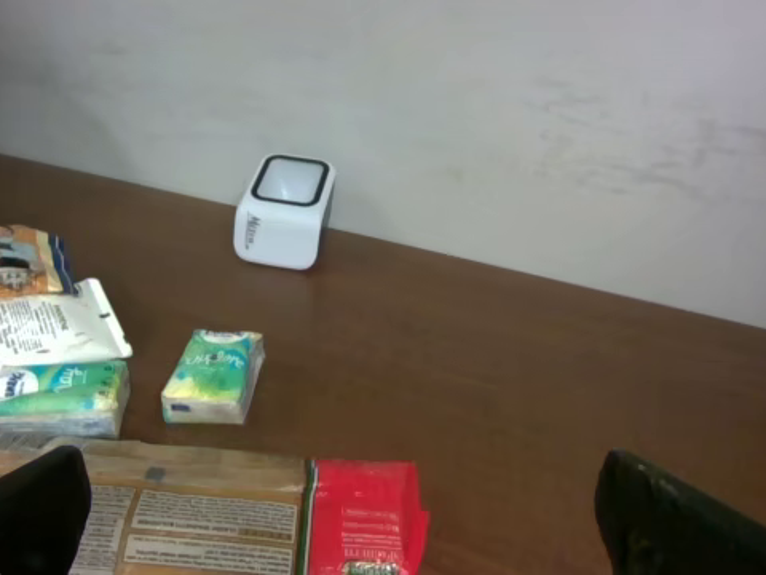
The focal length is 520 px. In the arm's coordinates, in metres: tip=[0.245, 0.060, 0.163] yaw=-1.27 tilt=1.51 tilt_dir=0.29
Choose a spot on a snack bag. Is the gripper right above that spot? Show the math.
Snack bag: at (2, 262)
Going straight down, the gripper lands: below the image
Error right in the image ≈ -0.238 m
Error up in the image ≈ 0.271 m
Image right, in the arm's axes = (cos(yaw), sin(yaw)) = (cos(-1.27), sin(-1.27)) = (0.296, -0.955)
Image up, in the arm's axes = (-sin(yaw), cos(yaw)) = (0.955, 0.296)
Move = error right × image right + error up × image up = -0.238 × (0.296, -0.955) + 0.271 × (0.955, 0.296) = (0.188, 0.308) m
Target = tip + move = (0.245, 0.060) + (0.188, 0.308) = (0.433, 0.368) m
Length of the move = √(0.188² + 0.308²) = 0.361 m
Lined up (within 0.02 m)? 0.361 ≥ 0.02, so no
